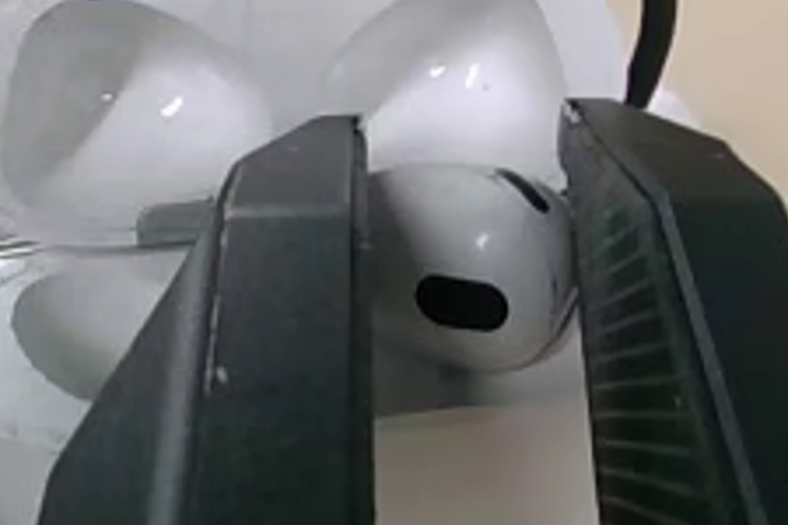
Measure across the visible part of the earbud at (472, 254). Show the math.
Real size: about 1.4 cm
Edges: (472, 169), (472, 369)
Apparent size = 369 - 169 = 200 px
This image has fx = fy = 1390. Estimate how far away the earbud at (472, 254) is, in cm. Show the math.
Distance = focal length * real size / apparent size = 1390 * 1.4 / 200 = 9.7 cm
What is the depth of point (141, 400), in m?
0.067
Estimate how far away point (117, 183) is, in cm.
12.8
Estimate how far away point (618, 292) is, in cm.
7.9
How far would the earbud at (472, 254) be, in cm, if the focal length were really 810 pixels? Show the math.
Distance = focal length * real size / apparent size = 810 * 1.4 / 200 = 5.7 cm
